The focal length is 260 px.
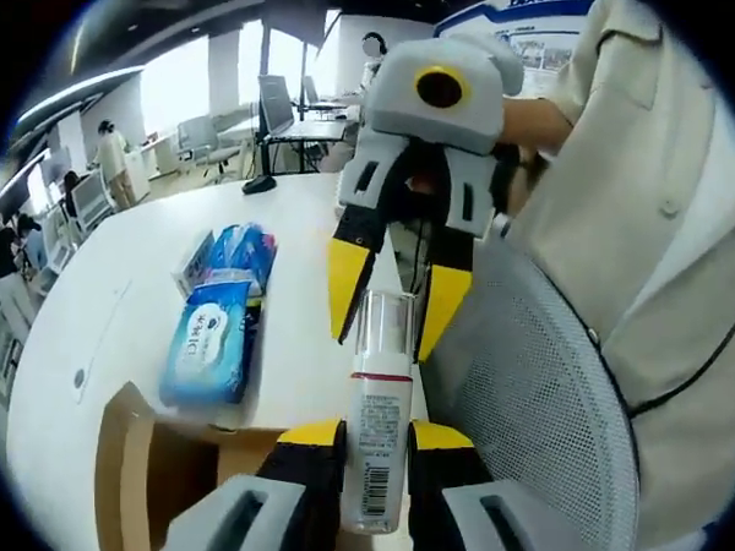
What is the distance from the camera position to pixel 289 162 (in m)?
2.022

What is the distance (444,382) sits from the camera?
29.4cm

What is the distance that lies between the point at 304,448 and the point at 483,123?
0.564ft

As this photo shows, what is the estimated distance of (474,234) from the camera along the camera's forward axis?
12.5 centimetres

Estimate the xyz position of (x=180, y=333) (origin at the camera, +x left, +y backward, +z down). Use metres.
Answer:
(0.245, -0.267, 0.068)

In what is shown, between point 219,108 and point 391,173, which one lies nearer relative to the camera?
point 391,173

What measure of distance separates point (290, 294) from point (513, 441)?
35.2 cm

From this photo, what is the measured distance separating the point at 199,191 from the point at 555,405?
99.1cm

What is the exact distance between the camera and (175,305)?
34.8 centimetres

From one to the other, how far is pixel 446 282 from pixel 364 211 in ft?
0.178

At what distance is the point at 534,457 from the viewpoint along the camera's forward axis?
0.161m

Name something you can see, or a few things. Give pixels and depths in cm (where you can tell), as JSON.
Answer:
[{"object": "blue wipes pack", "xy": [203, 341], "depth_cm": 25.6}, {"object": "box", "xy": [128, 473]}, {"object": "clear-capped bottle", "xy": [377, 405]}, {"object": "smaller blue packet", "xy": [227, 250], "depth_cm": 35.4}]

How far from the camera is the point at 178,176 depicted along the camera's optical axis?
3009mm

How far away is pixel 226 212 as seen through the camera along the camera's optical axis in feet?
1.878

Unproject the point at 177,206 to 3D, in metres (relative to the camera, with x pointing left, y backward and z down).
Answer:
(0.593, -0.626, -0.233)

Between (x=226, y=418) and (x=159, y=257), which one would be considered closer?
(x=226, y=418)

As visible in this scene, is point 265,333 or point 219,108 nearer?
point 265,333

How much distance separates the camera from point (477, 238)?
0.414ft
